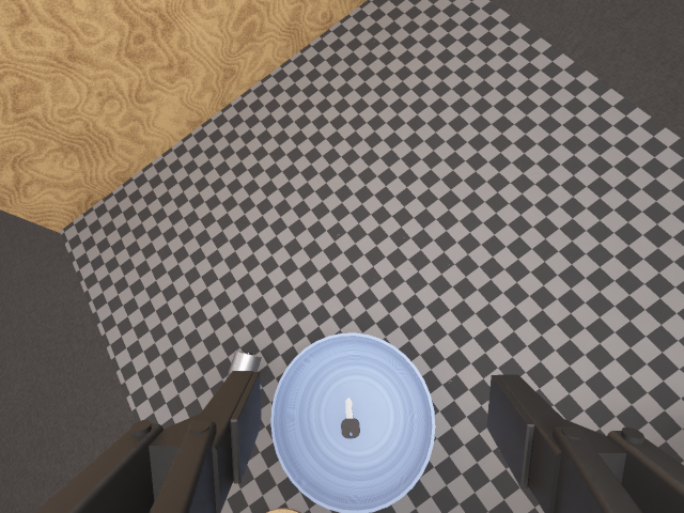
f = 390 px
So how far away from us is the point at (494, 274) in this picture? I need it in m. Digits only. 0.460
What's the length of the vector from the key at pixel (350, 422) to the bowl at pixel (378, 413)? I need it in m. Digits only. 0.034
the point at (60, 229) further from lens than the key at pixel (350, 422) Yes
